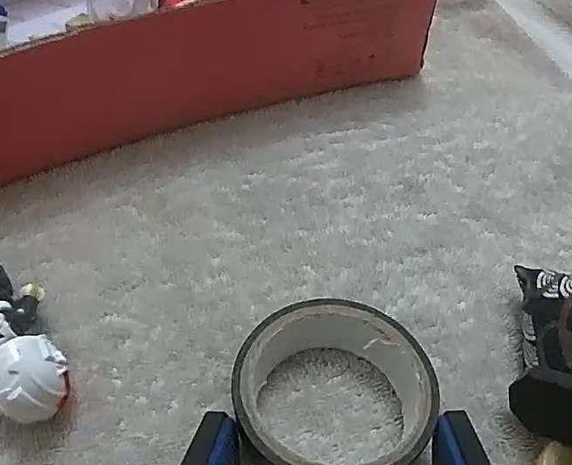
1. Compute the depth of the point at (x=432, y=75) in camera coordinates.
~0.230 metres
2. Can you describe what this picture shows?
A roll of tape sits between gripper fingers over a light grey carpet, with a red box behind it, a small white object on the left and a black patterned item on the right.
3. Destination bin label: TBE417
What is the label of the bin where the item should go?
The item should go in the bin labelled TBE417.
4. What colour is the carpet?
Light grey
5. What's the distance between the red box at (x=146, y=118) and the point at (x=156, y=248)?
~0.053 metres
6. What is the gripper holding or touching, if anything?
A roll of tape
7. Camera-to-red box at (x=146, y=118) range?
~0.187 metres
